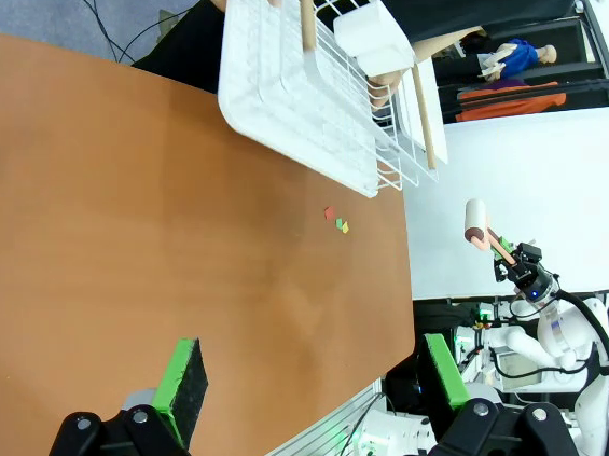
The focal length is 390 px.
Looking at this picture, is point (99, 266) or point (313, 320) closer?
point (99, 266)

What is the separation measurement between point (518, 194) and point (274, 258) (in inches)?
61.83

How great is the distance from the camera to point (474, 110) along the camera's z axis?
220.0 centimetres

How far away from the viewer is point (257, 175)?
0.653m

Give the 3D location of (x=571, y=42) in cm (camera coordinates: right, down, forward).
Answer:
(211.2, -148.7, 233.3)

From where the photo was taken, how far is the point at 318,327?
75.3cm

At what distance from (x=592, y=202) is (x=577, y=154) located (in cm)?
24.7

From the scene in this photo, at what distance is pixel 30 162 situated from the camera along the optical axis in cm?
34.0

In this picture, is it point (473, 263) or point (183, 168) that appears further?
point (473, 263)

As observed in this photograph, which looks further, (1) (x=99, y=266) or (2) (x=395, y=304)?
(2) (x=395, y=304)

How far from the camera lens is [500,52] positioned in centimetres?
231.7

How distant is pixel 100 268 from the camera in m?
0.402

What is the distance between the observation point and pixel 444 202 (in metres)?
1.932

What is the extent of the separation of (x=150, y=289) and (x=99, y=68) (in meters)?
0.288

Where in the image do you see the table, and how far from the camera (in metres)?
(125, 243), 0.435 metres

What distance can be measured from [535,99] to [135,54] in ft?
7.090

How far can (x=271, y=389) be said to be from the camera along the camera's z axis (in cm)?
61.1

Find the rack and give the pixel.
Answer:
(307,93)

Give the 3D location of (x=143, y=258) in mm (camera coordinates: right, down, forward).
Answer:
(-198, 36, 453)
